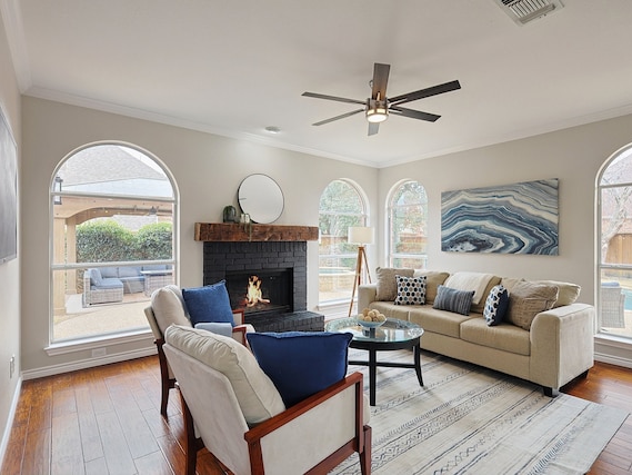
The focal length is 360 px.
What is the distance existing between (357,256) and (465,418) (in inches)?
147

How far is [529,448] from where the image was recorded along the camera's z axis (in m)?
2.27

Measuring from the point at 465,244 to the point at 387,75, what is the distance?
130 inches

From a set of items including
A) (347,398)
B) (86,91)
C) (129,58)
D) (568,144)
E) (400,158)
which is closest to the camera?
(347,398)

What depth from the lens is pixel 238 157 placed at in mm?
4708

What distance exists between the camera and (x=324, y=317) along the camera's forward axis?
5339 millimetres

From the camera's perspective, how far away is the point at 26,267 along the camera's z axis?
3.35 meters

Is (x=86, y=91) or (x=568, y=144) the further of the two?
(x=568, y=144)

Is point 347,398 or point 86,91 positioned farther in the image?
point 86,91

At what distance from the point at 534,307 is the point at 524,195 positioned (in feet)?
5.75

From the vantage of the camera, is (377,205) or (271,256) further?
(377,205)

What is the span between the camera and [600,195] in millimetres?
3990

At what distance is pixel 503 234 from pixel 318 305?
2823 mm

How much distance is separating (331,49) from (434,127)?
224cm

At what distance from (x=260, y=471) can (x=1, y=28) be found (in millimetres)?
2871

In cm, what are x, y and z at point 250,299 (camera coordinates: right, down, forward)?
(-90, 85, 488)

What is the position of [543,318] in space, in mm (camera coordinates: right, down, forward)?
(1960, 698, 3062)

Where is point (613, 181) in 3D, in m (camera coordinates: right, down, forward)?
(3.27, -0.61, 3.90)

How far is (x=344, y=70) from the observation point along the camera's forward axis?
2.90 meters

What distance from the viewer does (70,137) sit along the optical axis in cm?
356

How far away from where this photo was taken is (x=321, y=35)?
2410mm

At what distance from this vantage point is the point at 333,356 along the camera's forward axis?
5.62 ft

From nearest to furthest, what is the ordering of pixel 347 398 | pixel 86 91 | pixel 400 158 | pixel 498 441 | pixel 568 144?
pixel 347 398
pixel 498 441
pixel 86 91
pixel 568 144
pixel 400 158
